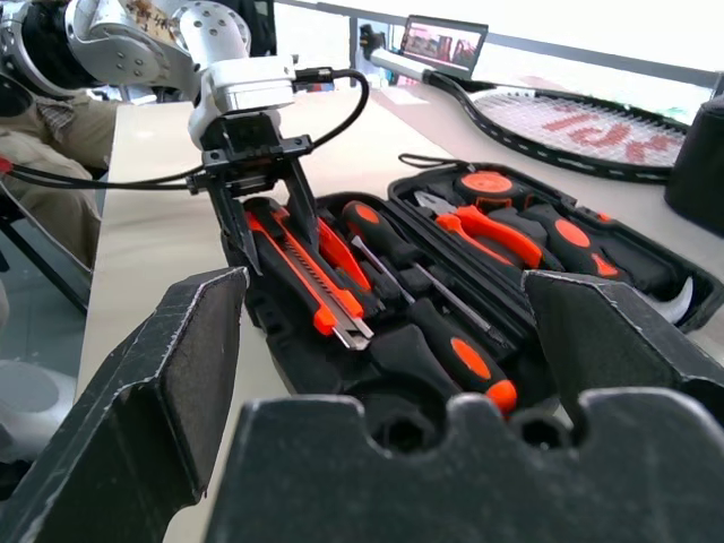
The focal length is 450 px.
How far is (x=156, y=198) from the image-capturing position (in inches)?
16.89

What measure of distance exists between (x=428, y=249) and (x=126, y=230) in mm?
254

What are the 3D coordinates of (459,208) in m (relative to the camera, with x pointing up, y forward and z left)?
(0.049, 0.379, -0.086)

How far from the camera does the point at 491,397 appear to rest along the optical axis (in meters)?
0.226

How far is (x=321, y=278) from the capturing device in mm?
275

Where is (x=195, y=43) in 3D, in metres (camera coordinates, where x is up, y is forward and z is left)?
(0.152, 0.302, 0.111)

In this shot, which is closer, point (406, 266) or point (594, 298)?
point (594, 298)

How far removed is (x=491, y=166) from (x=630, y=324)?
407 mm

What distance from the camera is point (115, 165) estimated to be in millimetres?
488

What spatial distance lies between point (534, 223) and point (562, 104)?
1.438 ft

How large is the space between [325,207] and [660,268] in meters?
0.258

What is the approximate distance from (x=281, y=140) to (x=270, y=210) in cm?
5.2

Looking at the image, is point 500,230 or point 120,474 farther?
point 500,230

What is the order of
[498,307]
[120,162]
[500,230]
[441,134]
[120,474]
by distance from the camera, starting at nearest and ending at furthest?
[120,474], [498,307], [500,230], [120,162], [441,134]

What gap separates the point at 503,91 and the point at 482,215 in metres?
0.474

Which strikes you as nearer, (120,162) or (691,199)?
(691,199)

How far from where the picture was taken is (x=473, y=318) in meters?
0.278

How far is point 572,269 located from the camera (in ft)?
1.047

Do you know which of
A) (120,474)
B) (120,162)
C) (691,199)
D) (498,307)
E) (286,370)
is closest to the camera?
(120,474)

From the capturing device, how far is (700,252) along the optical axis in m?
0.382

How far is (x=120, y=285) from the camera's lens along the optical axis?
0.318m

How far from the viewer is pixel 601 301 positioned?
73 millimetres

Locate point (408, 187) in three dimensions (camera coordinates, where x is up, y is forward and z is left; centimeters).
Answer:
(7.5, 42.2, -4.8)
